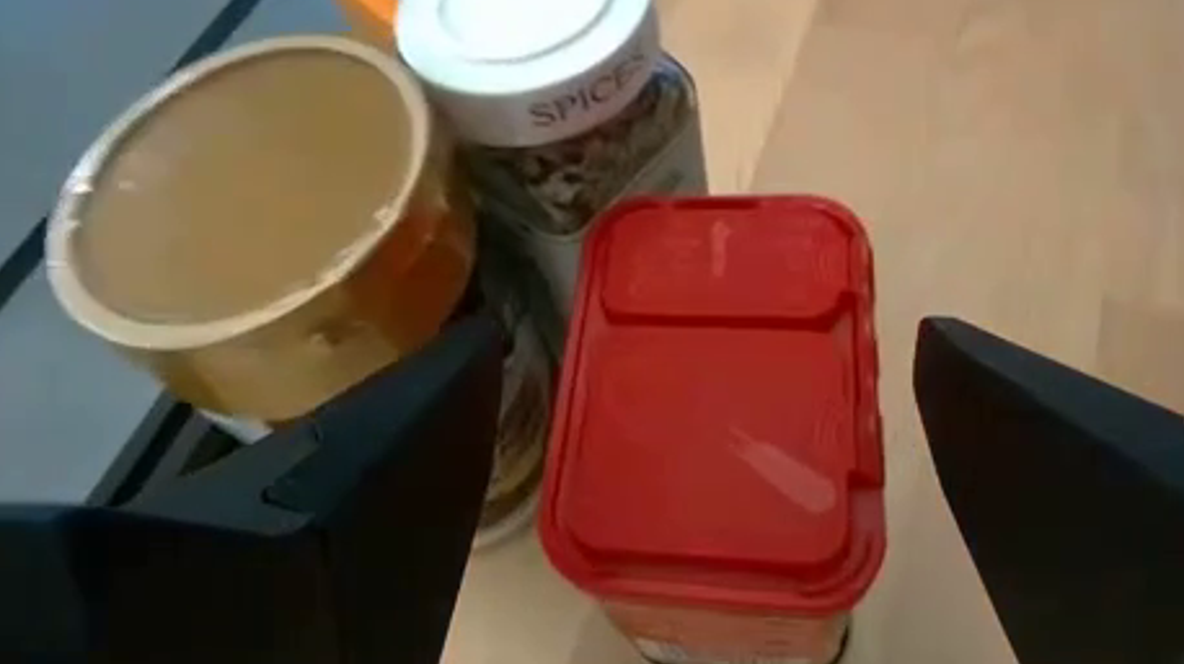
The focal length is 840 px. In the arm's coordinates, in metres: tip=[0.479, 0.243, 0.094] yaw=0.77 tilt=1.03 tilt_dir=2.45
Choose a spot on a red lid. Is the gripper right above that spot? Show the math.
Red lid: pixel (712, 489)
Where the gripper would land: (703, 416)
Offset right in the picture ≈ 0.000 m
Offset up in the picture ≈ -0.011 m
Picture right, in the arm's axes = (cos(yaw), sin(yaw)) = (cos(0.77), sin(0.77)) = (0.718, 0.696)
Picture up, in the arm's axes = (-sin(yaw), cos(yaw)) = (-0.696, 0.718)
Move = offset right · picture right + offset up · picture up = 0.000 · (0.718, 0.696) + (-0.011) · (-0.696, 0.718) = (0.008, -0.008) m
Goal = tip + move = (0.479, 0.243) + (0.008, -0.008) = (0.487, 0.235) m
Length of the move = √(0.008² + (-0.008)²) = 0.011 m
Lined up (within 0.02 m)? 0.011 < 0.02, so yes
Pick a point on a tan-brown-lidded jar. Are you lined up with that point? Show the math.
Tan-brown-lidded jar: pixel (262, 218)
Where the gripper would land: (703, 416)
Offset right in the picture ≈ -0.059 m
Offset up in the picture ≈ 0.021 m
Picture right, in the arm's axes = (cos(yaw), sin(yaw)) = (cos(0.77), sin(0.77)) = (0.718, 0.696)
Picture up, in the arm's axes = (-sin(yaw), cos(yaw)) = (-0.696, 0.718)
Move = offset right · picture right + offset up · picture up = -0.059 · (0.718, 0.696) + 0.021 · (-0.696, 0.718) = (-0.057, -0.026) m
Goal = tip + move = (0.479, 0.243) + (-0.057, -0.026) = (0.422, 0.217) m
Length of the move = √((-0.057)² + (-0.026)²) = 0.063 m
Lined up (within 0.02 m)? 0.063 ≥ 0.02, so no
